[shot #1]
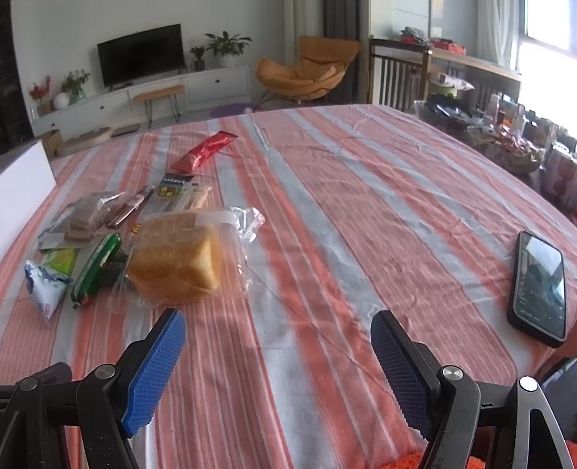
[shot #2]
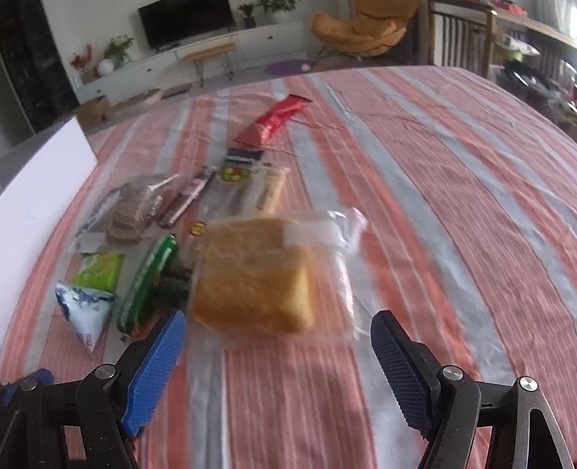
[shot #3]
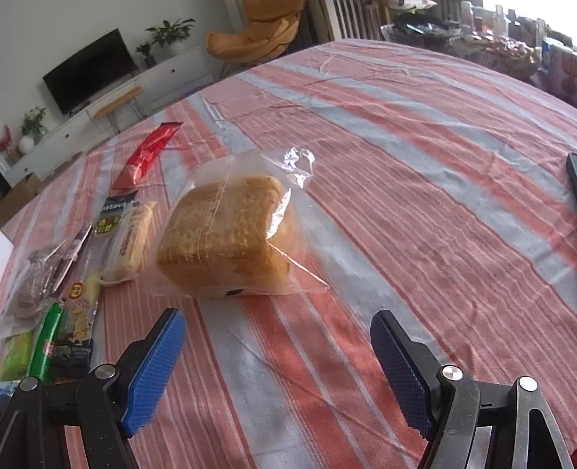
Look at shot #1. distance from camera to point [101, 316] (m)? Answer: 0.214
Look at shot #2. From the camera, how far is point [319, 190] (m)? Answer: 0.282
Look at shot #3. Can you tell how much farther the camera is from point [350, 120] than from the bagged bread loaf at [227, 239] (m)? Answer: 0.146
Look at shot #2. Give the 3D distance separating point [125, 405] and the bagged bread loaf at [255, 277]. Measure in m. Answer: 0.109
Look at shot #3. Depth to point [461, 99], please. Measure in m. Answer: 0.281
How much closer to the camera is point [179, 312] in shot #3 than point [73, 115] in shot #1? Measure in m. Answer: 2.006
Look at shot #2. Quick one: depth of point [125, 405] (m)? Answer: 0.059
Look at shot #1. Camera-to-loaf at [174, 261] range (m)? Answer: 0.208
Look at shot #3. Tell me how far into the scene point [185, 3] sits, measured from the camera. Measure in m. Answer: 1.943
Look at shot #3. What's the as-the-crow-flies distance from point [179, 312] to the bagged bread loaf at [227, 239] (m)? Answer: 0.048
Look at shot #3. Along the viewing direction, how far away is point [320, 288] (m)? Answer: 0.166
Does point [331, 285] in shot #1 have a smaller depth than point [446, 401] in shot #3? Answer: Nope.
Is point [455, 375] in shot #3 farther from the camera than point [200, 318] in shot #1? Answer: Nope.
